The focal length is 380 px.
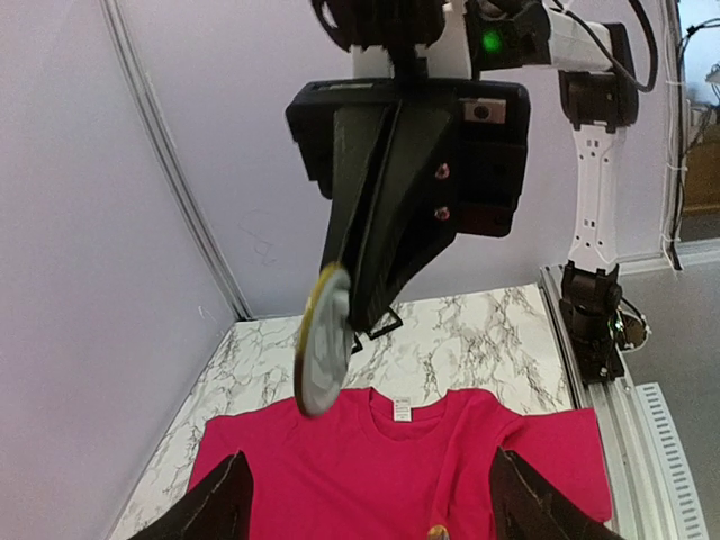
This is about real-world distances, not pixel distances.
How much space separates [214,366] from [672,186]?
1.01m

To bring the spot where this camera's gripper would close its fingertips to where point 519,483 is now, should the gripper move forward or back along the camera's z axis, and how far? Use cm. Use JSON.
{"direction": "back", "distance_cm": 2.2}

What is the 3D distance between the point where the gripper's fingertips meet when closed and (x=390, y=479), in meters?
0.41

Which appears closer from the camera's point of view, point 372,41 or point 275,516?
point 372,41

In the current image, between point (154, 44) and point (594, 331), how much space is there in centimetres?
98.4

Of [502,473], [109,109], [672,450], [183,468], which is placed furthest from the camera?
[109,109]

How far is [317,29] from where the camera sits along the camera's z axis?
562 mm

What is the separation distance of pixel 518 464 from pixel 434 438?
1.420 ft

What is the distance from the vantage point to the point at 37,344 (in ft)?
1.41

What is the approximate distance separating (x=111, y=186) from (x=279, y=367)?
1.602 ft

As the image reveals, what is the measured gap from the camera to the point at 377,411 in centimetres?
54.2

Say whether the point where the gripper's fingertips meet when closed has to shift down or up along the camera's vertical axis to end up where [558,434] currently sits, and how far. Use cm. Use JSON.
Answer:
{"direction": "down", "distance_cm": 15.0}

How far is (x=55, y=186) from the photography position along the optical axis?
1.592 feet

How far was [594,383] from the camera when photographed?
46.8cm

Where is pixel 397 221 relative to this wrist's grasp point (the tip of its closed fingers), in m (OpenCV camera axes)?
(0.008, -0.070, 0.022)

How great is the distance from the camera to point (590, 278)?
0.46 metres

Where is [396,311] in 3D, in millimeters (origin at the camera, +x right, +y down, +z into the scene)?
(59, 67, 759)

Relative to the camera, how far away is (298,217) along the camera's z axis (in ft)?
2.57

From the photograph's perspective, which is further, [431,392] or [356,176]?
[431,392]

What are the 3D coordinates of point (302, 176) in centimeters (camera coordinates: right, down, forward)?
(-12.9, -20.2, 72.9)

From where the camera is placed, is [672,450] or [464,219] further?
[672,450]

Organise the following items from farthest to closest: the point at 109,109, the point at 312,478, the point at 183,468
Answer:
the point at 109,109, the point at 183,468, the point at 312,478

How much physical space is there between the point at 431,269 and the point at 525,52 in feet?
1.89

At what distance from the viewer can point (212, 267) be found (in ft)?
2.85

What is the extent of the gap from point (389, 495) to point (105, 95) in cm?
86.7

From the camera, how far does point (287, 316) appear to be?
3.101 feet

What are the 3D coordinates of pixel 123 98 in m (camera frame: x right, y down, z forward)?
(-0.515, -0.378, 0.627)
